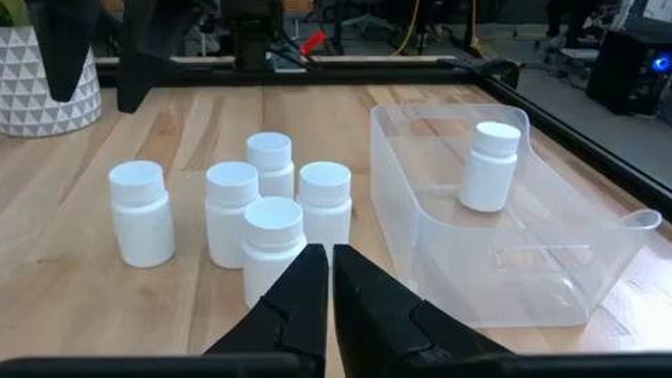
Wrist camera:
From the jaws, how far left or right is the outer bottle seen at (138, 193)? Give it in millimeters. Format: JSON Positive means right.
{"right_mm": -116}
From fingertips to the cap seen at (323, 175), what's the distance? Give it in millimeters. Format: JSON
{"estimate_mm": 199}
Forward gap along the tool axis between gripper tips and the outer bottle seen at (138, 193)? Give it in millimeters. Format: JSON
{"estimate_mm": 182}
